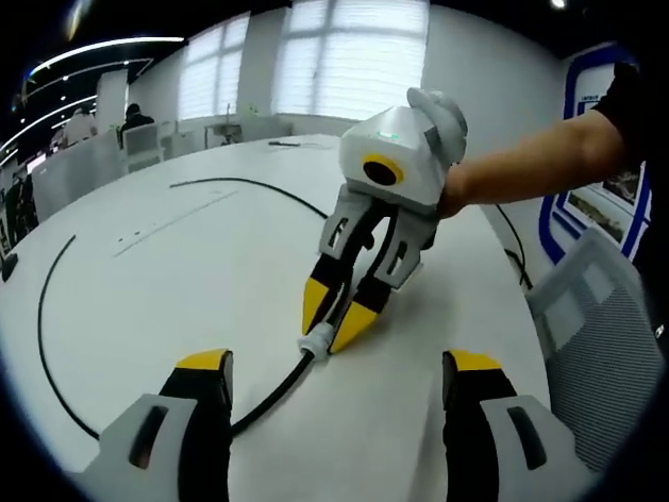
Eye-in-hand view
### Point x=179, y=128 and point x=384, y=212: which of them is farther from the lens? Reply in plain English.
Point x=179, y=128 is more distant.

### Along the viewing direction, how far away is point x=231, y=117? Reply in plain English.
269.1 centimetres or so.

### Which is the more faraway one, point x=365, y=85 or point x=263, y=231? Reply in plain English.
Point x=365, y=85.

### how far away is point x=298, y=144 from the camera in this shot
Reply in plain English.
Roughly 115.2 centimetres.

